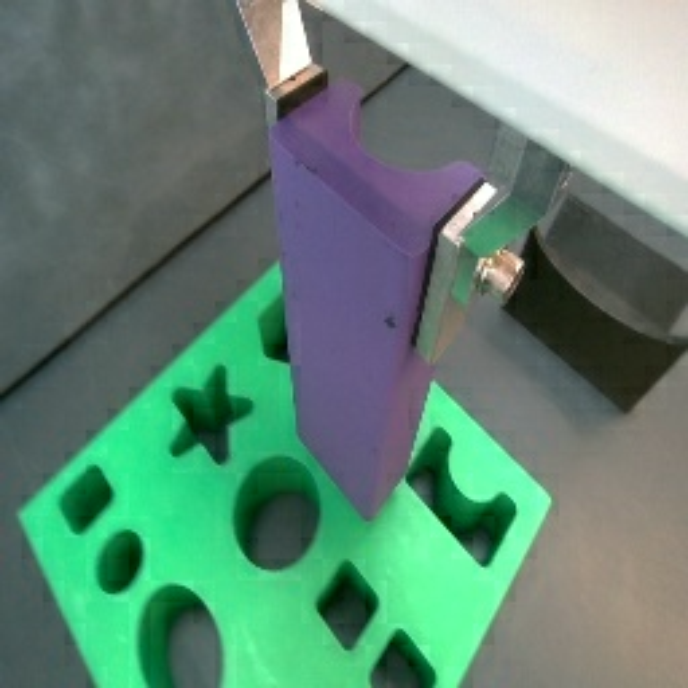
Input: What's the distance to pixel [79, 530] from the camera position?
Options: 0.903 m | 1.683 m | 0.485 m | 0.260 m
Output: 0.260 m
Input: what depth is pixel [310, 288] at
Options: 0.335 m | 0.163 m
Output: 0.163 m
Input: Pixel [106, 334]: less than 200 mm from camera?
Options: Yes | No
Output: No
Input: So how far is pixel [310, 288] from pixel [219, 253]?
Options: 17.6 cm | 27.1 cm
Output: 27.1 cm
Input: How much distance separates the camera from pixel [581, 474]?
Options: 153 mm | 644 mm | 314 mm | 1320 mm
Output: 314 mm
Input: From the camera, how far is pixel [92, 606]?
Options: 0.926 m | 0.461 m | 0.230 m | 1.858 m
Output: 0.230 m
